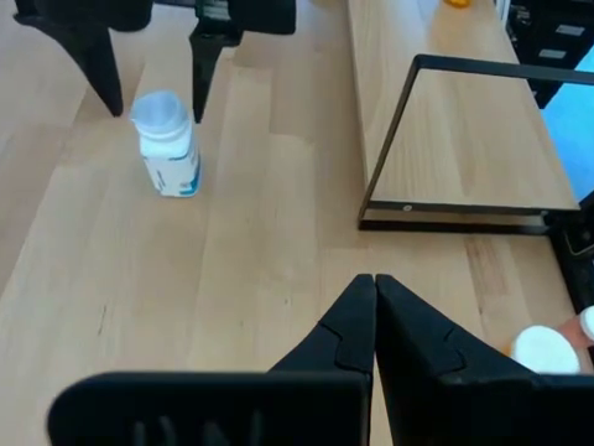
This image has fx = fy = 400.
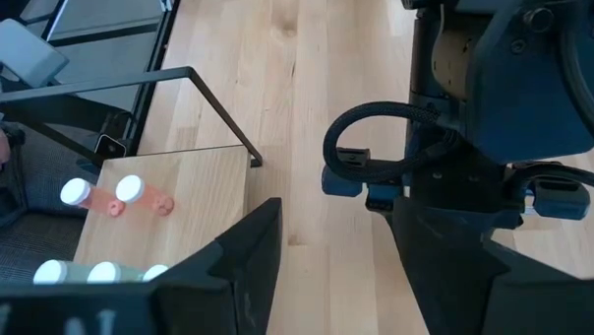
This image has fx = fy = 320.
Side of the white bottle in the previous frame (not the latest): left.
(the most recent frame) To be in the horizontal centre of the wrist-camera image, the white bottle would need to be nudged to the right.
